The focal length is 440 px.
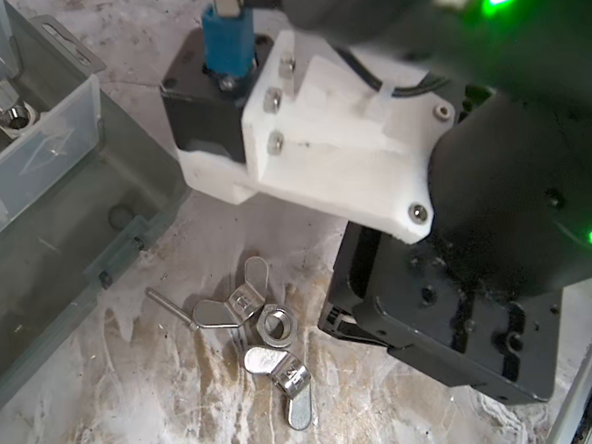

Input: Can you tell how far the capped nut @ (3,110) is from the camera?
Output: Depth: 243 mm.
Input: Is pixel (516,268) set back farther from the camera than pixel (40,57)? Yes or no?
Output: No.
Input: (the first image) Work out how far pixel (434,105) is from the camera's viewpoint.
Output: Close to 162 mm.
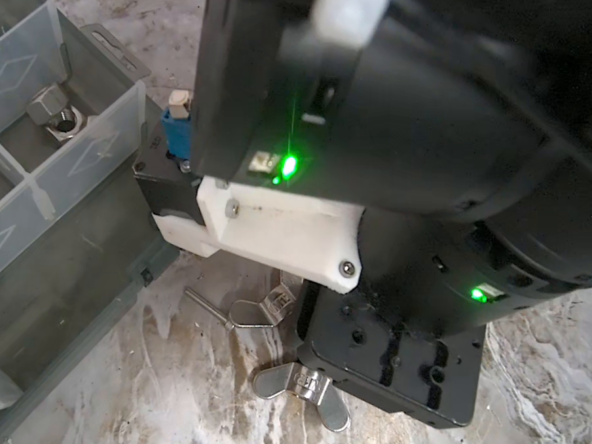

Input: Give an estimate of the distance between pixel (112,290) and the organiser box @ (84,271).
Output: approx 19 mm
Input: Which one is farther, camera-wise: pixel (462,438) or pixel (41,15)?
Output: Pixel (462,438).
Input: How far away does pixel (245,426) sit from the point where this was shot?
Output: Pixel (245,426) sits about 238 mm away.
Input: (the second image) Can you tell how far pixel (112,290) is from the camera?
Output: Looks like 241 mm.
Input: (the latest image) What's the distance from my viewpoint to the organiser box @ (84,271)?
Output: The organiser box @ (84,271) sits about 239 mm away.
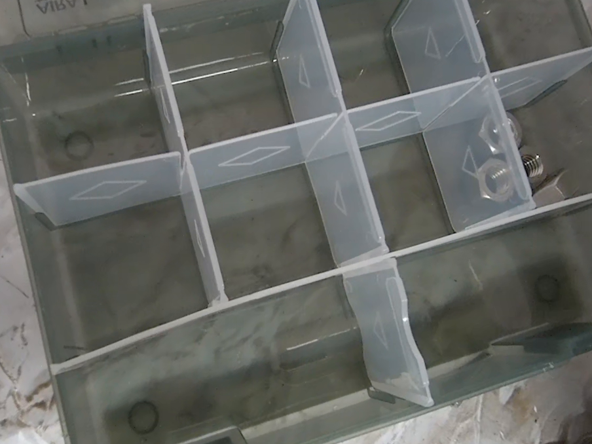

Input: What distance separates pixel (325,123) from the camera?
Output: It's about 215 mm away.
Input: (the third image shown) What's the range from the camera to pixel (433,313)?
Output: Pixel (433,313) sits about 265 mm away.
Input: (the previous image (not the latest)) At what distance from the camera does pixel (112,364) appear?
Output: It's roughly 227 mm from the lens.
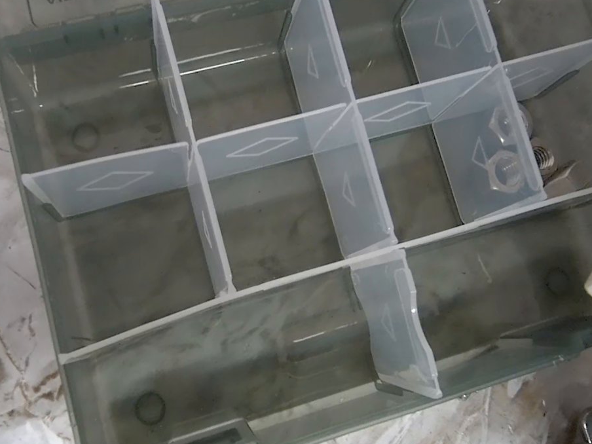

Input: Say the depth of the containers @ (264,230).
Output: I'd estimate 249 mm.
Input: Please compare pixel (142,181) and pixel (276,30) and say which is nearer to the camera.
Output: Pixel (142,181) is closest.
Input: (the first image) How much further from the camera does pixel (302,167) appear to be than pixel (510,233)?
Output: My estimate is 21 mm.
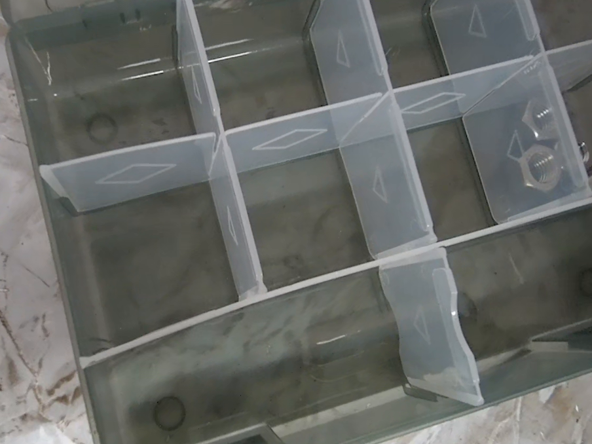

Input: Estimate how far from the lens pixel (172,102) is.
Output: Roughly 240 mm.
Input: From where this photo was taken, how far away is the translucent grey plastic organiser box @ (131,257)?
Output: Its depth is about 215 mm.
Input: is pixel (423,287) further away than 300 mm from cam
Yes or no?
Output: No.
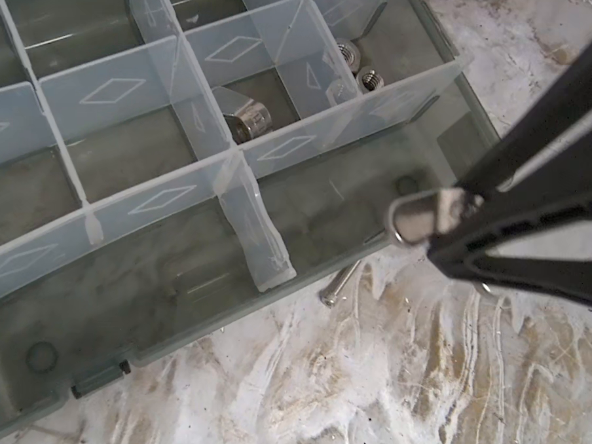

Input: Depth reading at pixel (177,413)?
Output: Somewhere near 218 mm.
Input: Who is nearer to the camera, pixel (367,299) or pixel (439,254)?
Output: Should be pixel (439,254).
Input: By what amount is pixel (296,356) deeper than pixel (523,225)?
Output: I'd say 117 mm.
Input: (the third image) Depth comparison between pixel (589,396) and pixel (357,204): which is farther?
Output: The more distant is pixel (589,396).
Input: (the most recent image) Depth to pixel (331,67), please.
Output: Roughly 252 mm.
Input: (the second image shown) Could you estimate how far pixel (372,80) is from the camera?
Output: 66 mm, roughly.
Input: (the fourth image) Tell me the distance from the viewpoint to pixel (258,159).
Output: 240 mm from the camera.
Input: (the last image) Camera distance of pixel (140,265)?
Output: Pixel (140,265) sits about 237 mm away.
